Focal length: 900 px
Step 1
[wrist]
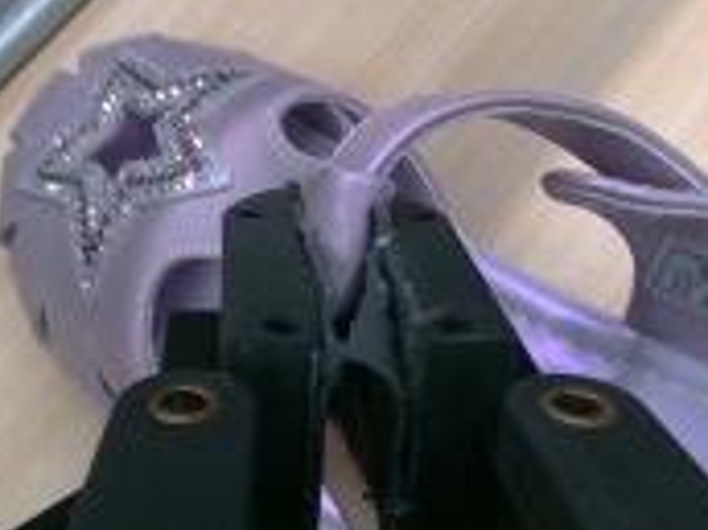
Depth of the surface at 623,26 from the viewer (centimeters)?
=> 19.6
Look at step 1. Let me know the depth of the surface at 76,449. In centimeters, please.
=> 17.3
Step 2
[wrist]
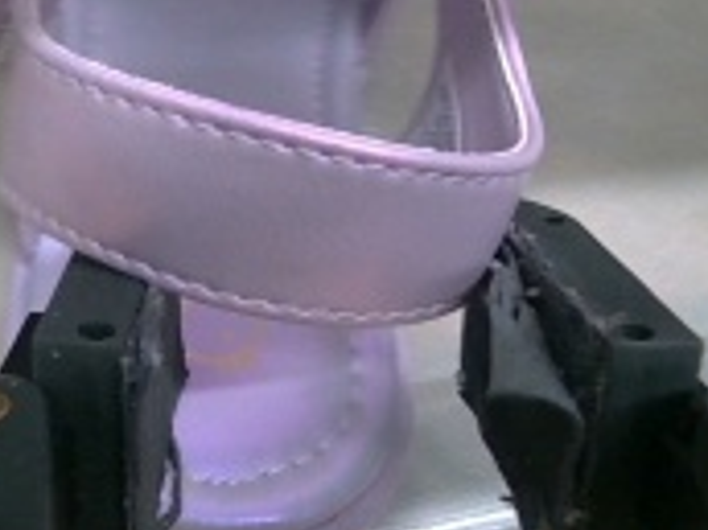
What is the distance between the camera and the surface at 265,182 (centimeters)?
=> 8.0
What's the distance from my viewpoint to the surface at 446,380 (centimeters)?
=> 13.5
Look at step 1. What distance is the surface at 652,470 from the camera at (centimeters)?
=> 6.8
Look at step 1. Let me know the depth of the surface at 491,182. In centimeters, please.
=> 18.6
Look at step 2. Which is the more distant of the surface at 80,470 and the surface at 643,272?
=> surface at 643,272
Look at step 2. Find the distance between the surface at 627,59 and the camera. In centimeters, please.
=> 20.2
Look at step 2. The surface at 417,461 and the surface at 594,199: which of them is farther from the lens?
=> surface at 594,199
